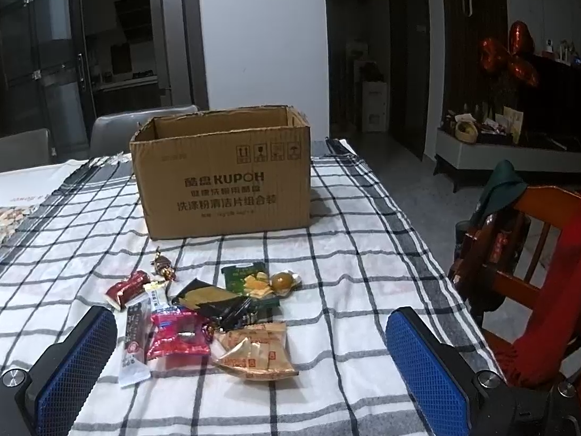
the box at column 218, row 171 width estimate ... 229mm.
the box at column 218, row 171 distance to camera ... 420mm.
